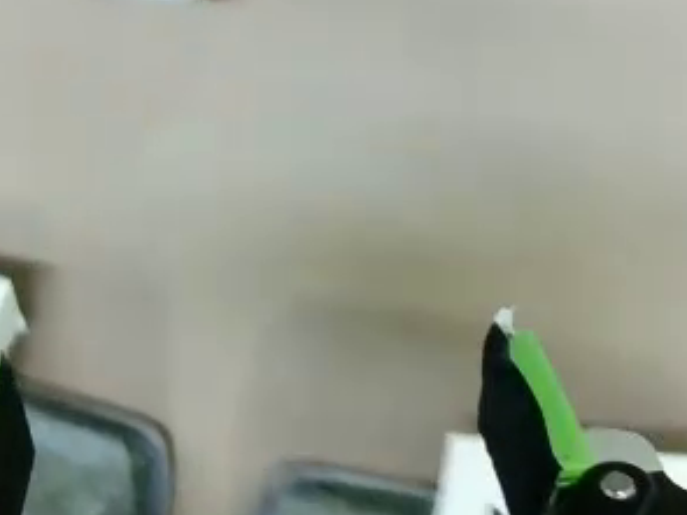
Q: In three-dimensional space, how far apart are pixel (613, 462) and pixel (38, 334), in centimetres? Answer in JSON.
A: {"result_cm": 28.5}
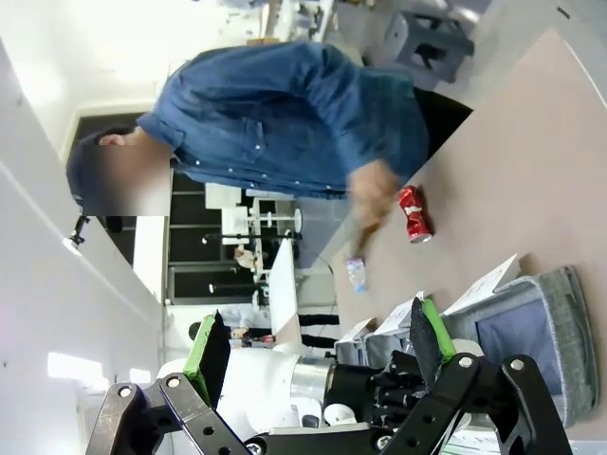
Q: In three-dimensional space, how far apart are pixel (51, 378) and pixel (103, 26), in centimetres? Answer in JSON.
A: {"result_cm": 398.1}
